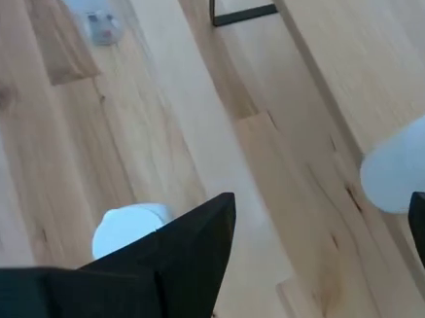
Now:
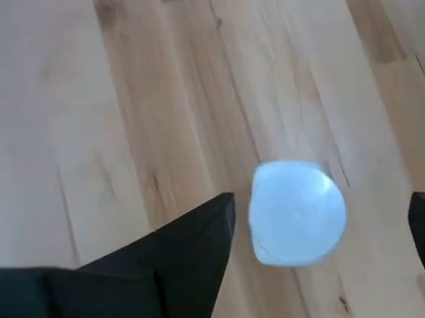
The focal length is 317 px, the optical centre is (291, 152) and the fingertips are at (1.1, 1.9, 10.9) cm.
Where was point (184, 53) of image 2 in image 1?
[71, 125]
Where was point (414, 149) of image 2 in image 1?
[269, 183]
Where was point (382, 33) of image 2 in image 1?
[239, 96]
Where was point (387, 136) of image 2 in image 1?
[245, 175]
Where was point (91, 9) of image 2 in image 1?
out of view
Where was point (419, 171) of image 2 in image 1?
[274, 201]
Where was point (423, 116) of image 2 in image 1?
[275, 156]
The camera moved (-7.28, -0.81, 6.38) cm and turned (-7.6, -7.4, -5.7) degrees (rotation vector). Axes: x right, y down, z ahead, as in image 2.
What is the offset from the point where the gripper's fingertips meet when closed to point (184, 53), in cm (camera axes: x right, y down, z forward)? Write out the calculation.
In image 1: (71, 125)
Lens distortion: small
Corrected for the turn = (71, 125) rotated by (7.6, 7.4, 5.7) degrees = (128, 67)
Parallax in x = 128 - 184 = -56 px
Pixels from centre = 128 - 291 = -163 px
Depth = (focal length × move right - pixels from centre × move ahead) / parallax = (317 × (-7.28) - (-163) × 6.38) / (-56) = (-2307.76 - (-1039.94)) / (-56) = -1267.82 / (-56) = 22.6 cm
Right of the camera ≈ -7.8 cm
Down from the camera ≈ -7.2 cm
From the fingertips = (right, down, depth) - fingertips = (-7.8, -7.2, 22.6) - (1.1, 1.9, 10.9) = (-8.9, -9.1, 11.7) cm
Would closing now pinch that exact spot? no
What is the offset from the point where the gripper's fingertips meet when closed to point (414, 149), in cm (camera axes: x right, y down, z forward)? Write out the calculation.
In image 1: (269, 183)
Lens distortion: small
Corrected for the turn = (269, 183) rotated by (7.6, 7.4, 5.7) degrees = (309, 141)
Parallax in x = 309 - 414 = -105 px
Pixels from centre = 309 - 291 = 18 px
Depth = (focal length × move right - pixels from centre × move ahead) / parallax = (317 × (-7.28) - 18 × 6.38) / (-105) = (-2307.76 - 114.84) / (-105) = -2422.6 / (-105) = 23.1 cm
Right of the camera = (x - centre x) × depth / focal length = (414 - 291) × 23.1 / 317 = 9.0 cm
Down from the camera = (y - centre y) × depth / focal length = (149 - 152) × 23.1 / 317 = -0.2 cm
From the fingertips = (right, down, depth) - fingertips = (9.0, -0.2, 23.1) - (1.1, 1.9, 10.9) = (7.9, -2.1, 12.2) cm
Would closing now pinch that exact spot? no
